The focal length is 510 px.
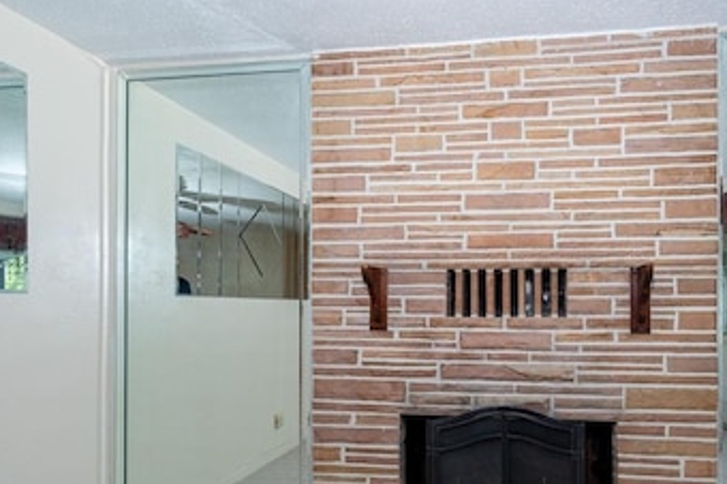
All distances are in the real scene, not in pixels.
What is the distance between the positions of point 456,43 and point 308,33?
696mm

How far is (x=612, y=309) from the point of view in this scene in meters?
2.17

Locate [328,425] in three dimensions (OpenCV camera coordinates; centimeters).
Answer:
(-15, 93, 256)

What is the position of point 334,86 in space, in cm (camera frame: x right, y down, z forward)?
(-9, -76, 274)

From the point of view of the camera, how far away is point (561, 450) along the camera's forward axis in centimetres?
205

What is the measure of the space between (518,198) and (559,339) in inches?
27.8

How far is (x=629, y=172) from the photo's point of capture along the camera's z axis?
222 centimetres

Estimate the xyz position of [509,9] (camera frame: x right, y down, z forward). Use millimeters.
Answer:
(661, -990, 2225)

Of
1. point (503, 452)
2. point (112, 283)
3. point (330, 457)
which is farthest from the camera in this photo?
point (112, 283)

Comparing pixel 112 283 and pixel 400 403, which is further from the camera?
pixel 112 283

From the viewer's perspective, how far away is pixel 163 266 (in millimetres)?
3242

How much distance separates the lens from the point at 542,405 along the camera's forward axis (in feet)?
7.27

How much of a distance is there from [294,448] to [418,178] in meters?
1.64

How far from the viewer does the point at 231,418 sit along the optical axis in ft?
11.1

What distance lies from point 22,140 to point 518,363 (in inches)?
94.6

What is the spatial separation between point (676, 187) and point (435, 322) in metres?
1.31

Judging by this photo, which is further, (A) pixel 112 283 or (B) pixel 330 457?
(A) pixel 112 283

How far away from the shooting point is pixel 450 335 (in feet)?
7.90

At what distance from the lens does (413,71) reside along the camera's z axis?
2.61 meters

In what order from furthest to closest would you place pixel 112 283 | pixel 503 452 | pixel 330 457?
pixel 112 283
pixel 330 457
pixel 503 452

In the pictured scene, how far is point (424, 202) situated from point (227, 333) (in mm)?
1692

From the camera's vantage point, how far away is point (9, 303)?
2494mm

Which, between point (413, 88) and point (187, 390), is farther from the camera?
point (187, 390)
